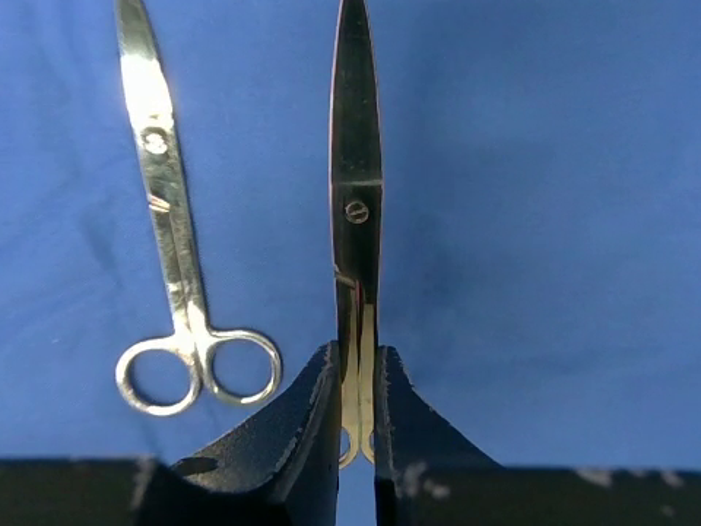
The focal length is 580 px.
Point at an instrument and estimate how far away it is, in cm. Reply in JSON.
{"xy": [354, 101], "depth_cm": 11.5}
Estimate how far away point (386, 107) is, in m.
0.168
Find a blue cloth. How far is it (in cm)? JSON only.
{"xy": [617, 111], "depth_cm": 17.4}
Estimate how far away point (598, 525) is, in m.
0.031
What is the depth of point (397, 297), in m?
0.189
